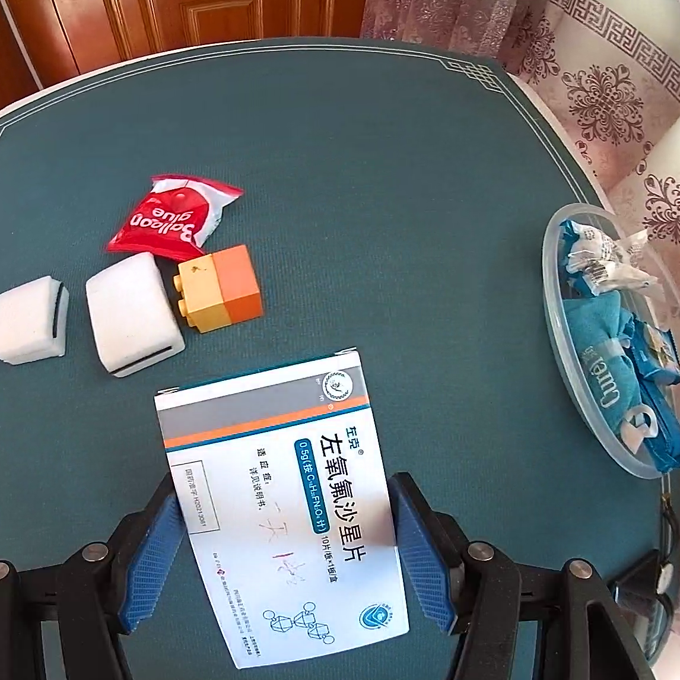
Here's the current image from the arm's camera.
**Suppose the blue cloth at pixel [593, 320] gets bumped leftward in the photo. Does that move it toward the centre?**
yes

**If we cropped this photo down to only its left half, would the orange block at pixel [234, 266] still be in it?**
yes

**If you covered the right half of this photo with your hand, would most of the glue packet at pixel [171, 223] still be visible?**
yes

